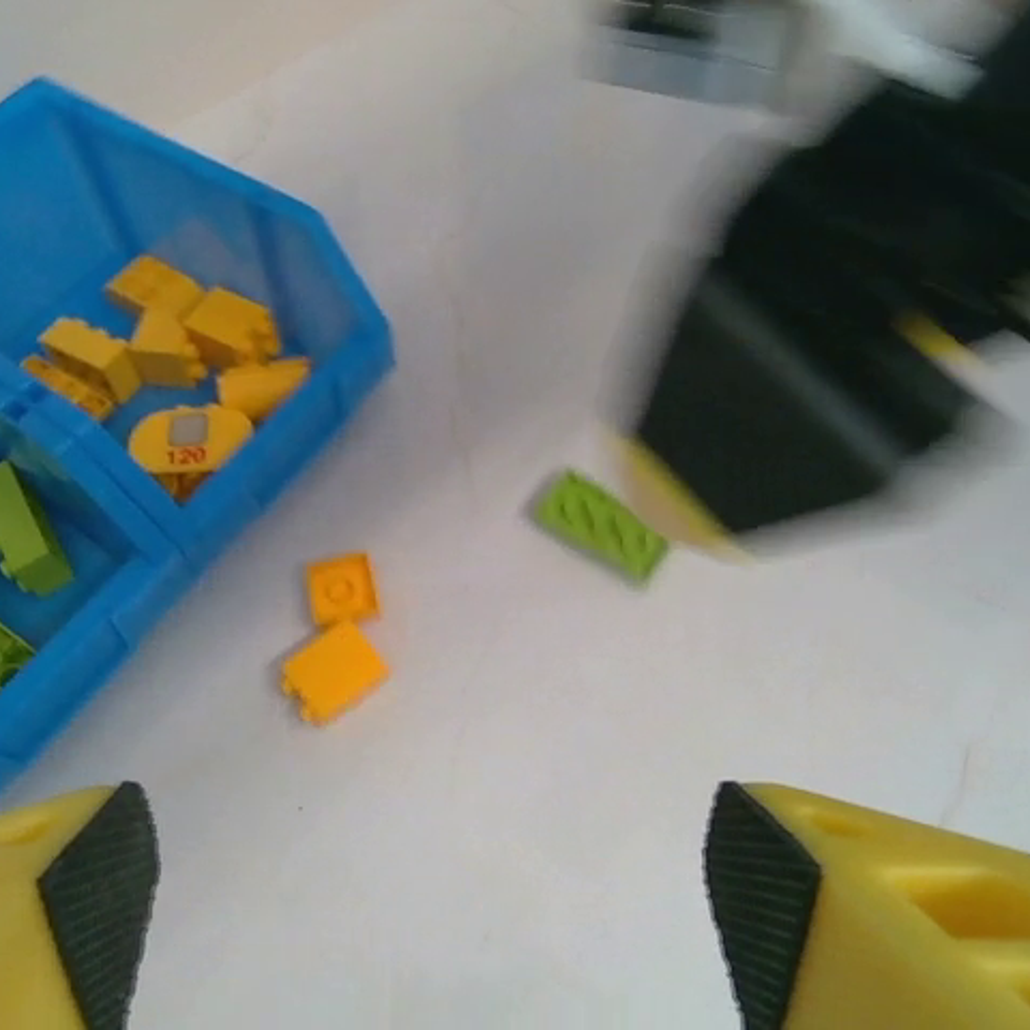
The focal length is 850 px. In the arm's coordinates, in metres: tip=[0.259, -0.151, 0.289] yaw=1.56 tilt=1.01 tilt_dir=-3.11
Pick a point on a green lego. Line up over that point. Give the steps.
Green lego: at (599, 528)
Going straight down, the gripper lands at: (479, 975)
Offset right in the image ≈ 0.066 m
Offset up in the image ≈ 0.191 m
Image right, in the arm's axes = (cos(yaw), sin(yaw)) = (cos(1.56), sin(1.56)) = (0.011, 1.000)
Image up, in the arm's axes = (-sin(yaw), cos(yaw)) = (-1.000, 0.011)
Move = offset right × image right + offset up × image up = 0.066 × (0.011, 1.000) + 0.191 × (-1.000, 0.011) = (-0.190, 0.068) m
New position = tip + move = (0.259, -0.151) + (-0.190, 0.068) = (0.069, -0.083) m
Length of the move = √((-0.190)² + 0.068²) = 0.202 m
Lined up already (within 0.02 m)? 0.202 ≥ 0.02, so no
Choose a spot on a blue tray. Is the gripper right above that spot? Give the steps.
Blue tray: at (290, 232)
Going straight down, the gripper lands at: (479, 975)
Offset right in the image ≈ -0.074 m
Offset up in the image ≈ 0.304 m
Image right, in the arm's axes = (cos(yaw), sin(yaw)) = (cos(1.56), sin(1.56)) = (0.011, 1.000)
Image up, in the arm's axes = (-sin(yaw), cos(yaw)) = (-1.000, 0.011)
Move = offset right × image right + offset up × image up = -0.074 × (0.011, 1.000) + 0.304 × (-1.000, 0.011) = (-0.305, -0.071) m
New position = tip + move = (0.259, -0.151) + (-0.305, -0.071) = (-0.046, -0.222) m
Length of the move = √((-0.305)² + (-0.071)²) = 0.313 m
Lined up (within 0.02 m)? 0.313 ≥ 0.02, so no
